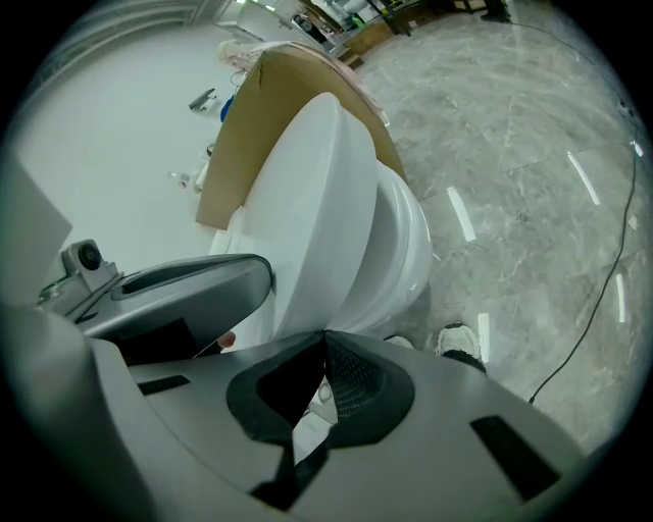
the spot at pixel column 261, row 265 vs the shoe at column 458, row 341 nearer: spot at pixel column 261, row 265
